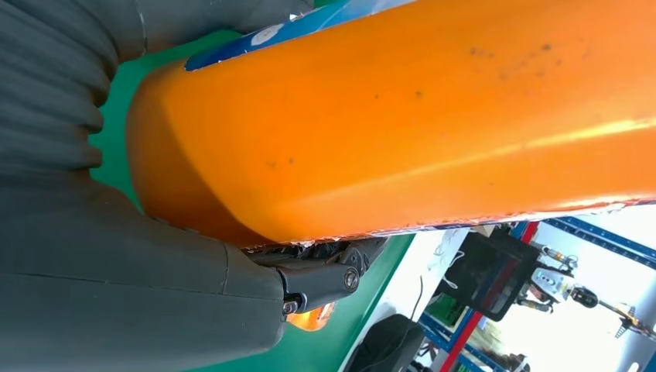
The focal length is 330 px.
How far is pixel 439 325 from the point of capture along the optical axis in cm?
254.8

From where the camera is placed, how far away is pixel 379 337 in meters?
0.885

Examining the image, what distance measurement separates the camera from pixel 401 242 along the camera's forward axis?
0.761 metres
